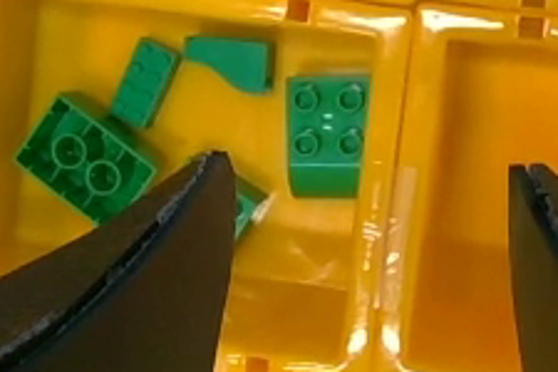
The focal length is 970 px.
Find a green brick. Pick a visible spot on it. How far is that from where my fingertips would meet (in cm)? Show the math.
Where the fingertips would meet: pixel (367, 178), depth ≈ 14.9 cm
Green brick: pixel (93, 167), depth ≈ 35.9 cm
Ahead = object depth − fingertip depth = 35.9 − 14.9 = 21.0 cm
Right of the fingertips ≈ -11.0 cm
Down from the fingertips ≈ 2.1 cm
Straight-line distance = √(ahead² + right² + down²) = √(21.0² + (-11.0)² + 2.1²) = 23.8 cm
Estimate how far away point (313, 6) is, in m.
0.293
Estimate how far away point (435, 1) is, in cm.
29.0
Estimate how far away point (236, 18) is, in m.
0.296
